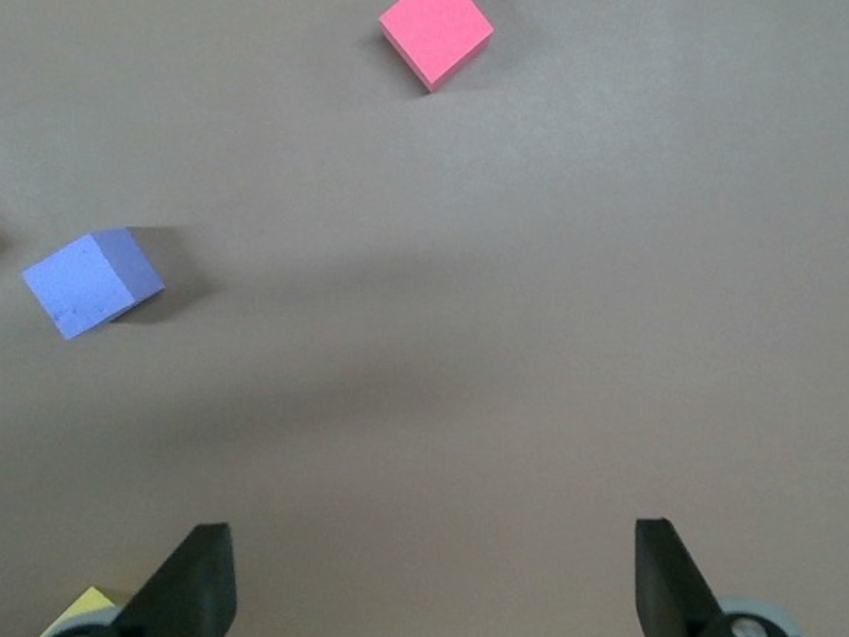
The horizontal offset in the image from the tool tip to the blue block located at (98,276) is 0.268 m left.
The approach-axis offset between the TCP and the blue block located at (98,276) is 0.344 m.
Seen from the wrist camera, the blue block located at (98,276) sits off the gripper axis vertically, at 0.023 m up.
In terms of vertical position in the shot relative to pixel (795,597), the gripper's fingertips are further up.
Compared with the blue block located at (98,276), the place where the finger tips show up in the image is lower.
